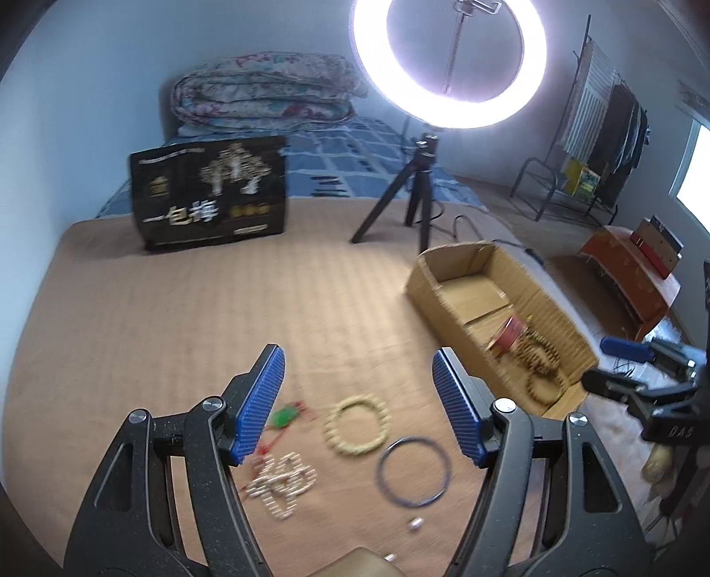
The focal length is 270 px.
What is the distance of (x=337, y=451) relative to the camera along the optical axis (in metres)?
0.208

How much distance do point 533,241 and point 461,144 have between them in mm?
842

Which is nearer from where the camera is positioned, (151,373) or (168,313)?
(151,373)

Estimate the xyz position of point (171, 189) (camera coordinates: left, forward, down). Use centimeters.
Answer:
(25.3, 29.7, -12.4)

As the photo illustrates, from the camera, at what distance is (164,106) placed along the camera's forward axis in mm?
658

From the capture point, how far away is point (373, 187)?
0.623 m

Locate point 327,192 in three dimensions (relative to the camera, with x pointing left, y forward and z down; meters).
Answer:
(0.063, 0.568, -0.190)

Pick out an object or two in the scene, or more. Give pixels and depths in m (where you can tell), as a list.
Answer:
- lit ring light (448, 67)
- black tripod (413, 195): 0.432 m
- folded quilt (266, 93): 0.787 m

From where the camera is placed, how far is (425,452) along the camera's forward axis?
8.51 inches

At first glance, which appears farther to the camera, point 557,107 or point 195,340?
point 557,107

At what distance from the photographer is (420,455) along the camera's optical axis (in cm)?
21.4

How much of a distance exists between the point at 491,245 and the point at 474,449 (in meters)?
0.384

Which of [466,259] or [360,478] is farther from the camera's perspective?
[466,259]

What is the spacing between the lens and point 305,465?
0.633 ft

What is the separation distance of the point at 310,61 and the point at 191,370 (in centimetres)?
100.9

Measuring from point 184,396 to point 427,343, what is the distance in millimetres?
276

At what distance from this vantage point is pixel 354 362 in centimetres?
27.9

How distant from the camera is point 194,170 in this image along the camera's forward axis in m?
0.302
